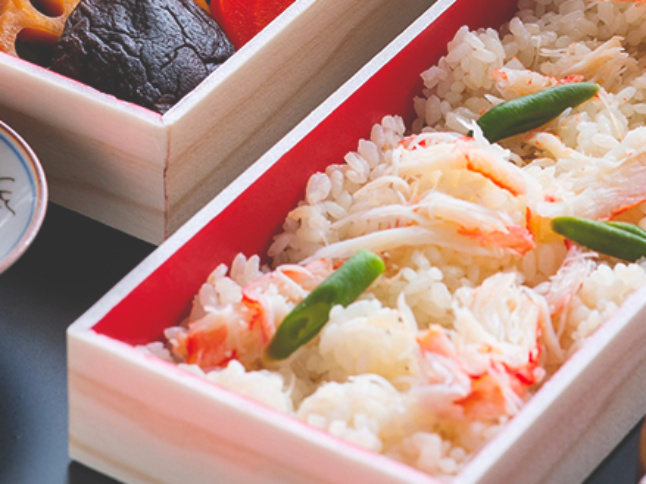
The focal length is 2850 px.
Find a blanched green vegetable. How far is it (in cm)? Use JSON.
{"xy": [531, 109], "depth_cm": 63.5}
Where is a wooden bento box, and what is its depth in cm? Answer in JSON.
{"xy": [315, 28], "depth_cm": 65.4}
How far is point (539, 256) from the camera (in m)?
0.604
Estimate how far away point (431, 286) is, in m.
0.593
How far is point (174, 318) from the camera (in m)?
0.588
